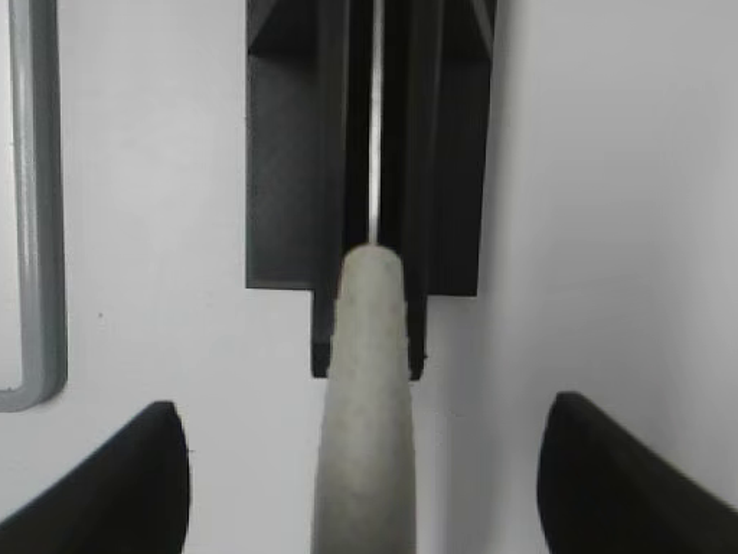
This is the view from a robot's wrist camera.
Say whether the arm needs to shift left or right to align with the black holder near (294, 132).
A. right B. left
Answer:
B
Which one, up or down in the camera frame, makes the tool point straight at the black holder near (294, 132)?
A. up B. down
Answer:
A
